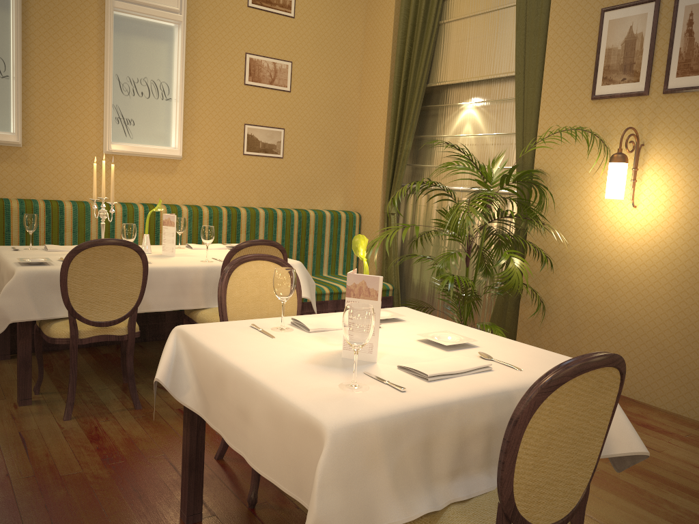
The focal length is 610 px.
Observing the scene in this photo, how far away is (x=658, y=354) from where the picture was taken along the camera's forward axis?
3.93 metres

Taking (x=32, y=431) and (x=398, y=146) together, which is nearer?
(x=32, y=431)

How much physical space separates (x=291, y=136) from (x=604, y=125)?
302 centimetres

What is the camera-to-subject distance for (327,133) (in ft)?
20.7

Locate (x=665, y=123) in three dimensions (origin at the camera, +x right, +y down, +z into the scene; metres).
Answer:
(2.02, -0.88, 3.87)

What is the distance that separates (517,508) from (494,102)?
14.6ft

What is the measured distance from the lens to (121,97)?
5.15 meters

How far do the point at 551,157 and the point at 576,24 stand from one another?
953 millimetres

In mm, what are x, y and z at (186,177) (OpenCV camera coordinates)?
(-1487, -773, 5505)

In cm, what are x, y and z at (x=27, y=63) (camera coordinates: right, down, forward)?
(-248, -153, 466)

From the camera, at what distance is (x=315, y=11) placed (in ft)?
19.8

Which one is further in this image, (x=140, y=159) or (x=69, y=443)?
(x=140, y=159)

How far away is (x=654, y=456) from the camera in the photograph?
316cm

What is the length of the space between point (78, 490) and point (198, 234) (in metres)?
3.23

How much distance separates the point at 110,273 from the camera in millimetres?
3151

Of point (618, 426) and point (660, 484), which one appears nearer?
point (618, 426)

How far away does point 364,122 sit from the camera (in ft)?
21.1

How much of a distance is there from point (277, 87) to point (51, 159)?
217 centimetres

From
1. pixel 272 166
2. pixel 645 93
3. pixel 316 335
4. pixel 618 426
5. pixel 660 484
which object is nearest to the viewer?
pixel 618 426

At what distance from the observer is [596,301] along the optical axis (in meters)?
4.28

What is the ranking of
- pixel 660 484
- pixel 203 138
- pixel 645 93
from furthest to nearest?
pixel 203 138
pixel 645 93
pixel 660 484

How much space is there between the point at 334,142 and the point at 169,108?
1743 mm

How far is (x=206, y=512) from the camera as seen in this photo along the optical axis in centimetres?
236
